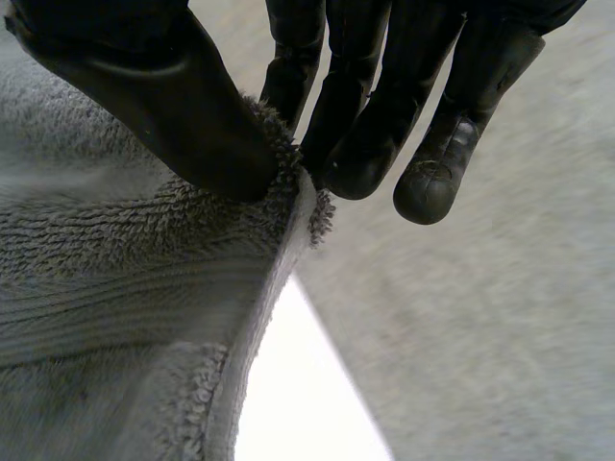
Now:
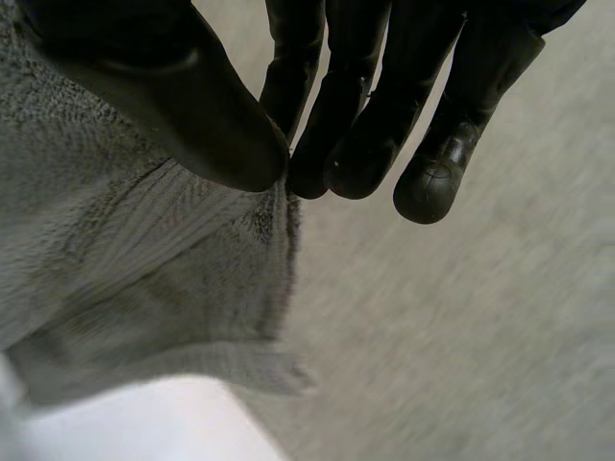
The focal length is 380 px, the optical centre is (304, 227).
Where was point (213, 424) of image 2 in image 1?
[309, 363]
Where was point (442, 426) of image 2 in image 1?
[545, 438]
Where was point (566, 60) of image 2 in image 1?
out of view
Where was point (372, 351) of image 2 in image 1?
[482, 338]
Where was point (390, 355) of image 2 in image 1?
[502, 349]
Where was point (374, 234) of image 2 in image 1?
[515, 217]
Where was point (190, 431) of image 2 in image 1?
[289, 366]
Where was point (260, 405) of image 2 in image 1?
[354, 358]
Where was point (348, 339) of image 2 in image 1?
[458, 320]
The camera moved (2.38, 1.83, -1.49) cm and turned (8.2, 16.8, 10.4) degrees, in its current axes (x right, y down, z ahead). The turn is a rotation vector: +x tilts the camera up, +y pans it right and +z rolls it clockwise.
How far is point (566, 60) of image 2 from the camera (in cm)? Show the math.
Same point in image 1: out of view, so can't triangulate
Estimated depth ≈ 66.8 cm
